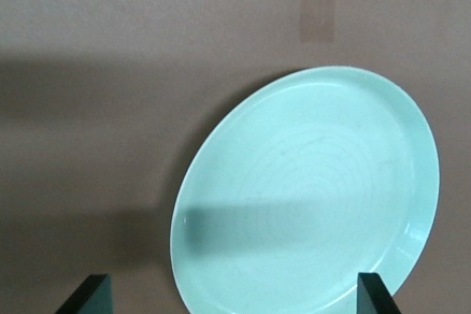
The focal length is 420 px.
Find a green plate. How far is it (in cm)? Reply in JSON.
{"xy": [311, 187], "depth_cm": 26.2}
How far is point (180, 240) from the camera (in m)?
0.23
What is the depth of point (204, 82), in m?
0.22
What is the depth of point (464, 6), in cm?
28.2
